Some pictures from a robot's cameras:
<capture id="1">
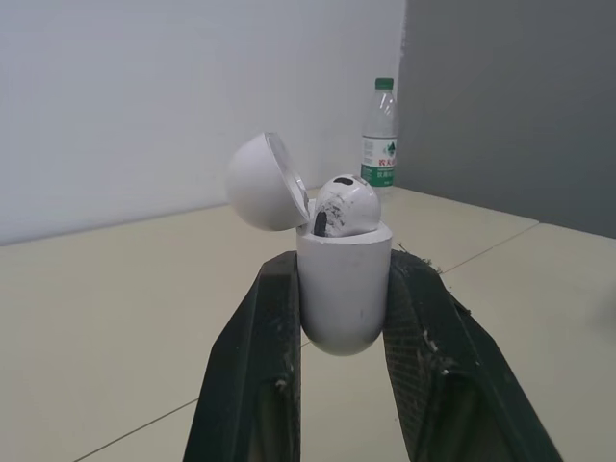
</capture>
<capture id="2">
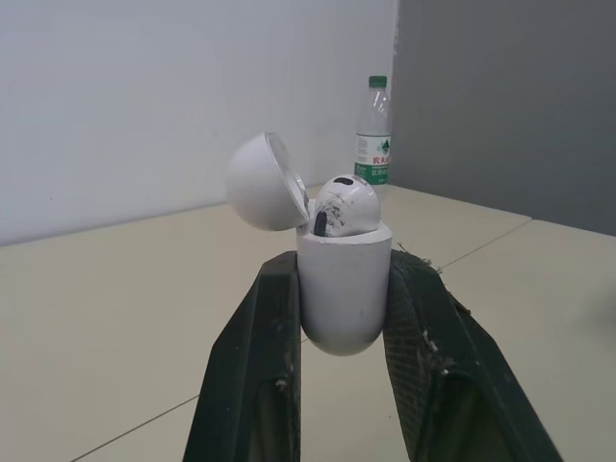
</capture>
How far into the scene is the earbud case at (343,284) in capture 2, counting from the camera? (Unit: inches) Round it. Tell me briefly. Somewhere near 3 inches.
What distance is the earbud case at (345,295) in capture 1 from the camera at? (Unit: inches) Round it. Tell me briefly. Maybe 3 inches.
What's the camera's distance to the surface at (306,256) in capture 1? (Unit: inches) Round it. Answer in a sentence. That's 3 inches.
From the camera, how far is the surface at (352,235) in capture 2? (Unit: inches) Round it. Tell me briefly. Somewhere near 3 inches.
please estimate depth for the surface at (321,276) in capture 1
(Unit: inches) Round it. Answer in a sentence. It's 3 inches away.
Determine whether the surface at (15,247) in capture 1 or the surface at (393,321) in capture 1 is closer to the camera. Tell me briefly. The surface at (393,321) in capture 1, it seems.
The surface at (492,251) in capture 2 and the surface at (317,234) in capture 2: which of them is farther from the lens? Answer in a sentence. The farther one is the surface at (492,251) in capture 2.
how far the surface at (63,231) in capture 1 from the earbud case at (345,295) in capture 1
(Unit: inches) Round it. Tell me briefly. Just about 25 inches.
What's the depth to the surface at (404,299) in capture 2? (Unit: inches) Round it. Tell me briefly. Approximately 3 inches.
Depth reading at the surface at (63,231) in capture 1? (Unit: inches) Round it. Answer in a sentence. That's 23 inches.
